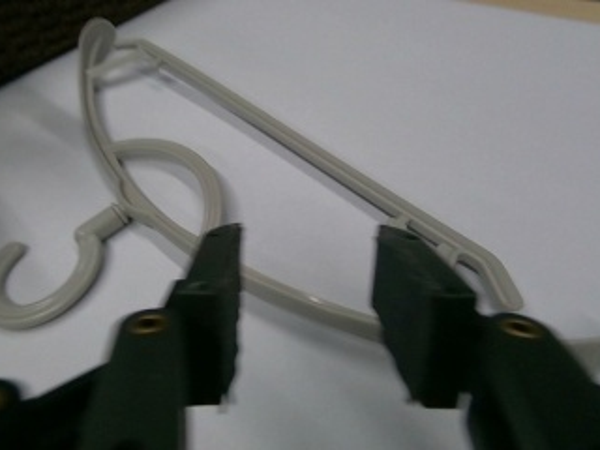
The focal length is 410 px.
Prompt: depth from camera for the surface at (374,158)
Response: 0.244 m.

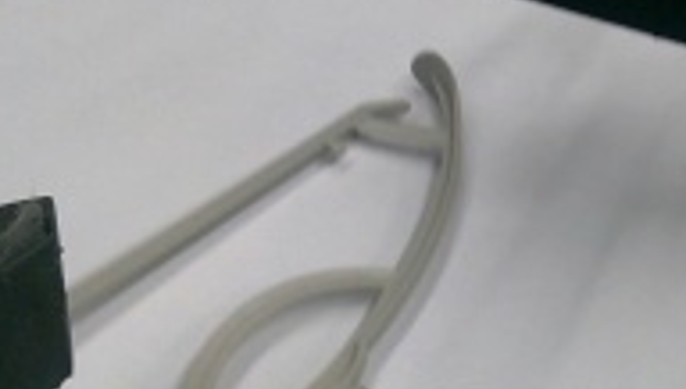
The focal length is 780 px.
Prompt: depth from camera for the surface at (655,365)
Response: 0.309 m.

